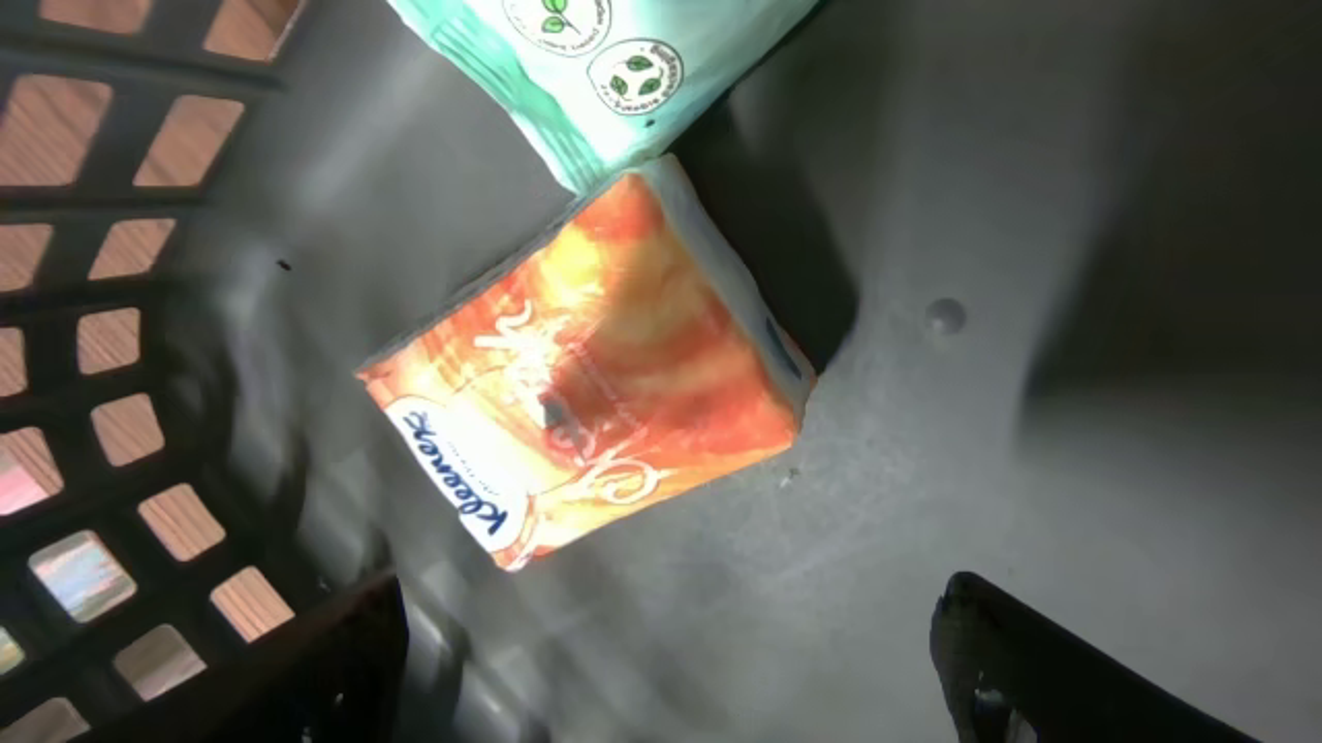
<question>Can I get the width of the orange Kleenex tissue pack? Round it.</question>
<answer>The breadth of the orange Kleenex tissue pack is about 2 in.</answer>
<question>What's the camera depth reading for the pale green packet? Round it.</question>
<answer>In this image, the depth of the pale green packet is roughly 4 in.</answer>
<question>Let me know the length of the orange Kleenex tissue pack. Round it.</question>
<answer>Based on the photo, the length of the orange Kleenex tissue pack is estimated at 3 in.</answer>
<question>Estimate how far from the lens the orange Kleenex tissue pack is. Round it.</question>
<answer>The photo places the orange Kleenex tissue pack at a depth of 4 in.</answer>
